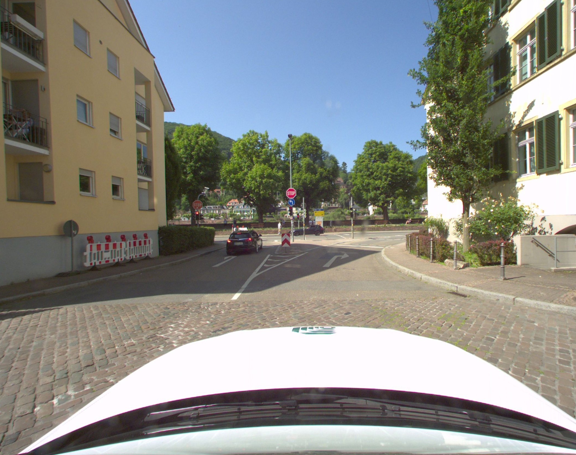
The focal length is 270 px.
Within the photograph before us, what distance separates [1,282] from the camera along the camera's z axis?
27.2 feet

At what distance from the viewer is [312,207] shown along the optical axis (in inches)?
1886

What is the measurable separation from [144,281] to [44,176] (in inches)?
201

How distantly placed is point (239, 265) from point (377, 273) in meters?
5.84

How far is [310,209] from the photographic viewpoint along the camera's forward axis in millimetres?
45972

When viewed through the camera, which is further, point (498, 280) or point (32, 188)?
point (32, 188)

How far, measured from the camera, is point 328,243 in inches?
843

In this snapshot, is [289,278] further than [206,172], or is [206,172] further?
[206,172]

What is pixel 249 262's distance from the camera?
12.4 meters

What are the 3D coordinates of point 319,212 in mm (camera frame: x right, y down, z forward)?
(4768, -2180, 39329)

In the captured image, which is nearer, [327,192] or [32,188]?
[32,188]

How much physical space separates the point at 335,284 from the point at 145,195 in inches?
576

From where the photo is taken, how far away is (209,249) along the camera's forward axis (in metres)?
19.7

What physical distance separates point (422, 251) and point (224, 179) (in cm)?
3449

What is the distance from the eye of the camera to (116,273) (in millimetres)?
10109

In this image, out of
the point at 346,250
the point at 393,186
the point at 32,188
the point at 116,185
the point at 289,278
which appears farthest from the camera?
the point at 393,186

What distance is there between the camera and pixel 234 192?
141 ft

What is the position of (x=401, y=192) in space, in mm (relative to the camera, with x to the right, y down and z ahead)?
(18526, -5694, 41951)

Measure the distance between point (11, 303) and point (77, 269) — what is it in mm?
4294

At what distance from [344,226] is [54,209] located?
34.7 metres

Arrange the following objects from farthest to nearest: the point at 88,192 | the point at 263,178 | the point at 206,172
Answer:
the point at 206,172 > the point at 263,178 > the point at 88,192

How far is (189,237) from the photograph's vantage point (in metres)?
19.0

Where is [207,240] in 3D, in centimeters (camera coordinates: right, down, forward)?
(-667, 107, 2309)
